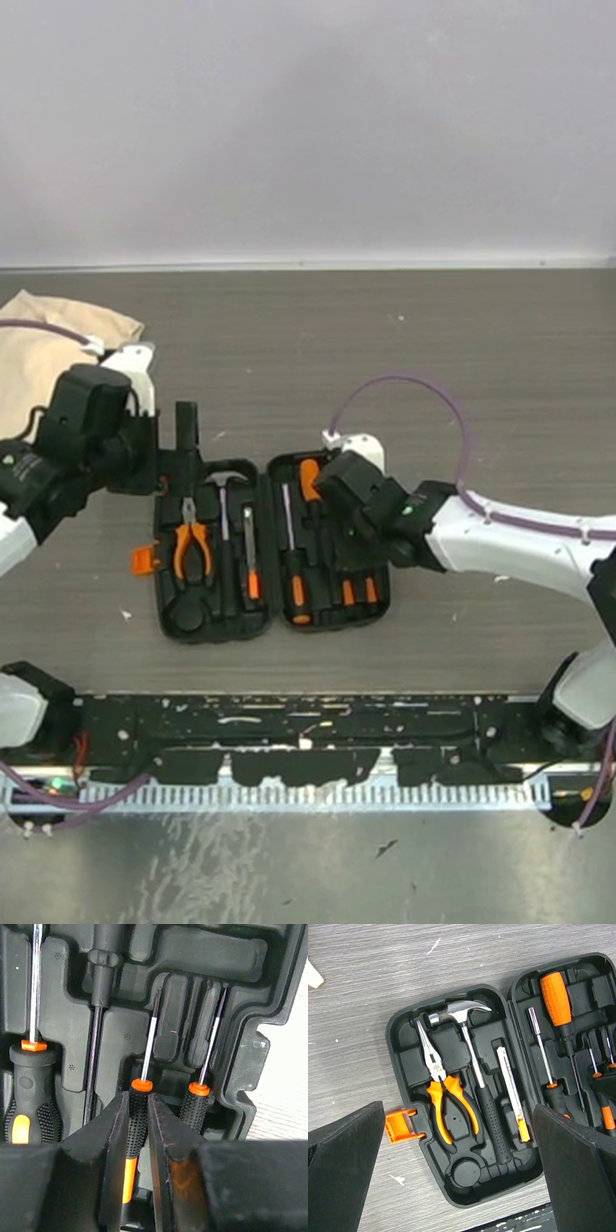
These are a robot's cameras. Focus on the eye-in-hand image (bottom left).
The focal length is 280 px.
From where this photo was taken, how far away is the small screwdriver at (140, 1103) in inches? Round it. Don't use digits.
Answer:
six inches
